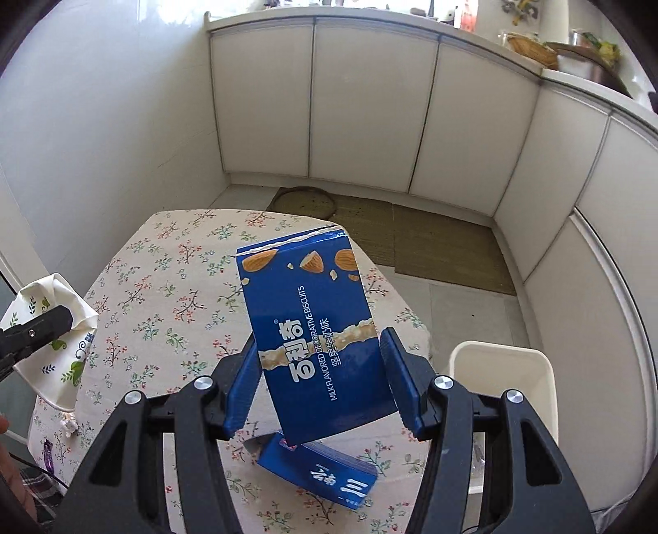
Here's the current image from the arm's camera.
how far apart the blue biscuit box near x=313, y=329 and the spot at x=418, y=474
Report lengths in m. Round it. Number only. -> 0.26
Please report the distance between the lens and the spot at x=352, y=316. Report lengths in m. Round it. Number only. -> 0.11
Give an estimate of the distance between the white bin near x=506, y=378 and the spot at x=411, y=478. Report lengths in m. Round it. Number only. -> 0.26
